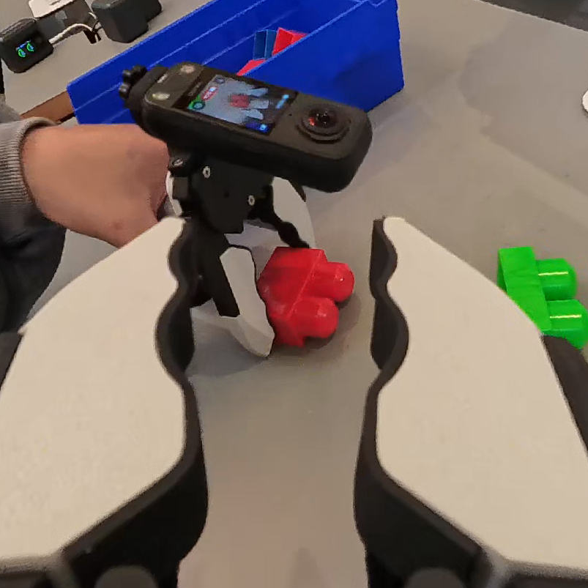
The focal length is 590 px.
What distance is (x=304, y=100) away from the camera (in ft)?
0.942

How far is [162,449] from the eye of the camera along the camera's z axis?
7.4 cm

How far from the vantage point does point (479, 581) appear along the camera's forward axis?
0.065 metres

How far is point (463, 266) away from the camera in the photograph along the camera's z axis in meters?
0.109

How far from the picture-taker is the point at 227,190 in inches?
12.80

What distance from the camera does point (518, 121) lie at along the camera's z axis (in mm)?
479

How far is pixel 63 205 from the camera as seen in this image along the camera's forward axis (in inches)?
13.39

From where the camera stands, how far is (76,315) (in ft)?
0.314
